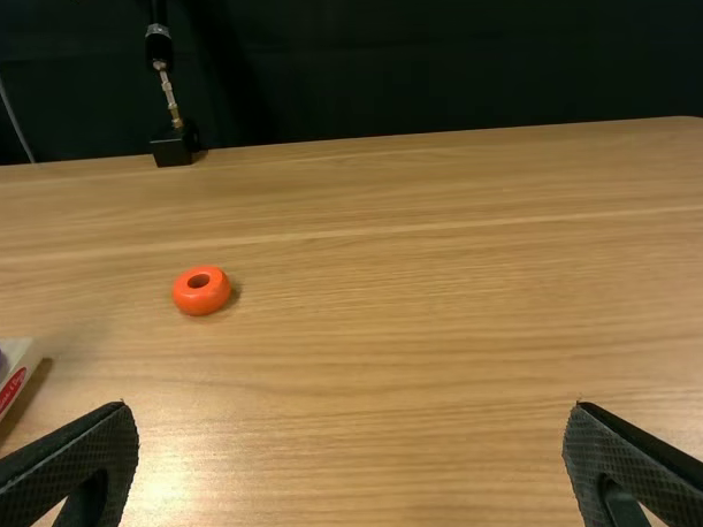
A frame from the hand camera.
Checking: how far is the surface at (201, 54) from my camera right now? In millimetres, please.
654
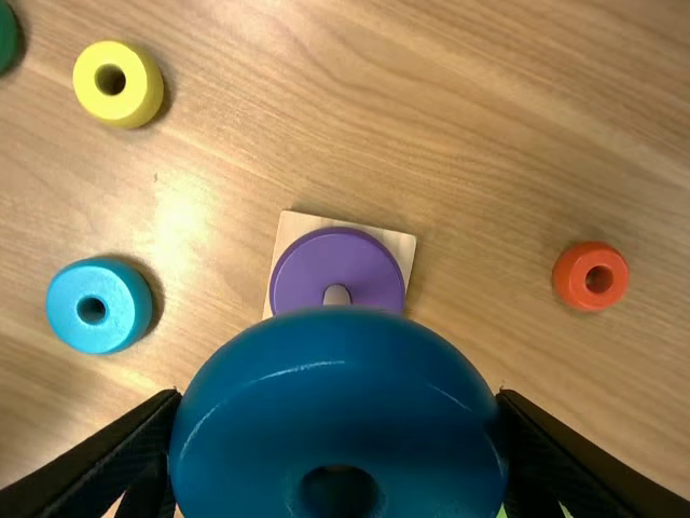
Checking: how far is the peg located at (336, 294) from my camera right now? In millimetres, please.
226
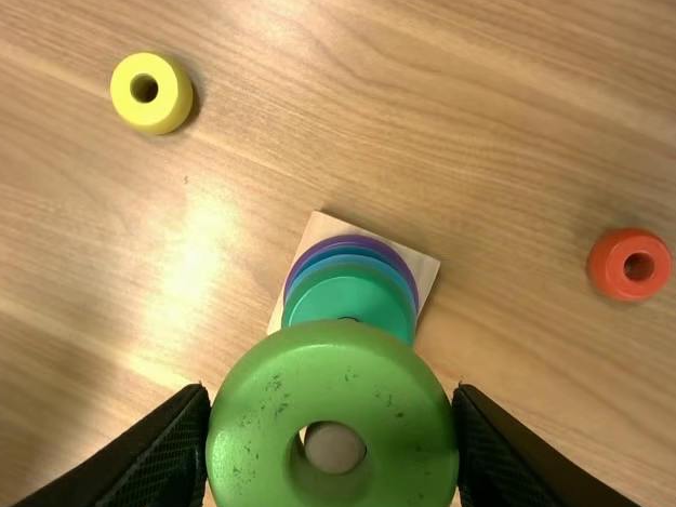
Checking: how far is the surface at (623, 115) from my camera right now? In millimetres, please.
256
